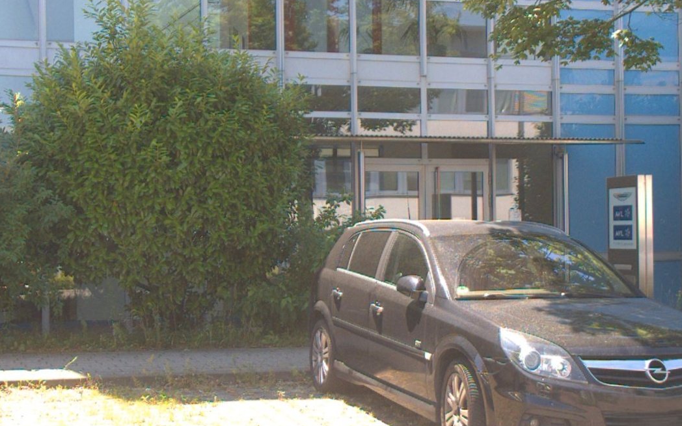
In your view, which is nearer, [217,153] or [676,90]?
[217,153]

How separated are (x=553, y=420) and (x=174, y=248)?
259 inches

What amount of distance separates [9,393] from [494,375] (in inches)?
185

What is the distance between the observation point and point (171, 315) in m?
12.2

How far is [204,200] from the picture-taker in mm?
11715

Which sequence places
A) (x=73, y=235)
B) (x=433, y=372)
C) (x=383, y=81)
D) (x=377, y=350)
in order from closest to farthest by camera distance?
(x=433, y=372), (x=377, y=350), (x=73, y=235), (x=383, y=81)

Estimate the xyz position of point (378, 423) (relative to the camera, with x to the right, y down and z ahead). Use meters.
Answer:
(0.28, 1.51, 7.93)

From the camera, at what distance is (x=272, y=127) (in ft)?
39.4

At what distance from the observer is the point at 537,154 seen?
18.5m

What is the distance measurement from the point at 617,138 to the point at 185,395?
11.4m

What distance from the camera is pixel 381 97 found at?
18.1 m

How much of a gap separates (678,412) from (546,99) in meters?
12.7

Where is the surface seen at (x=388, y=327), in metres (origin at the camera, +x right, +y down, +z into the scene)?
(0.34, 0.80, 7.70)

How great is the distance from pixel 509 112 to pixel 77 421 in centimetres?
1317

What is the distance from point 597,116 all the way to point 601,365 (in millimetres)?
12564

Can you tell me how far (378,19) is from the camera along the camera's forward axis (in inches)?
862

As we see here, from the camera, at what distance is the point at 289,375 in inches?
392

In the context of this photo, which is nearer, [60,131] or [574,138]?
[60,131]

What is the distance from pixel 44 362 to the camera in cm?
1026

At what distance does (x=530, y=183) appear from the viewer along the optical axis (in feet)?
61.9

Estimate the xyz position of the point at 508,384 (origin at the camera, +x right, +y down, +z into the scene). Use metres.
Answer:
(0.98, 0.95, 6.17)

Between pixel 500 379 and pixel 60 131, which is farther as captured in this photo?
pixel 60 131

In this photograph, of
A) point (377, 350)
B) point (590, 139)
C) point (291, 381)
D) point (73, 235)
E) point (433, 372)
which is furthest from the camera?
point (590, 139)
